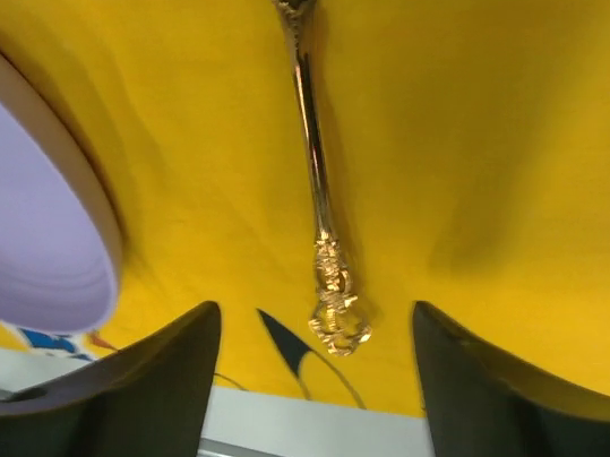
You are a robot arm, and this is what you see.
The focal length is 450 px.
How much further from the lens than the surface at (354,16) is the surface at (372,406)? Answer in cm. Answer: around 12.9 centimetres
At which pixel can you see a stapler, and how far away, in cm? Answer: This photo doesn't show any stapler.
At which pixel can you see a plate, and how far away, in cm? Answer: (26,240), 23.7 centimetres
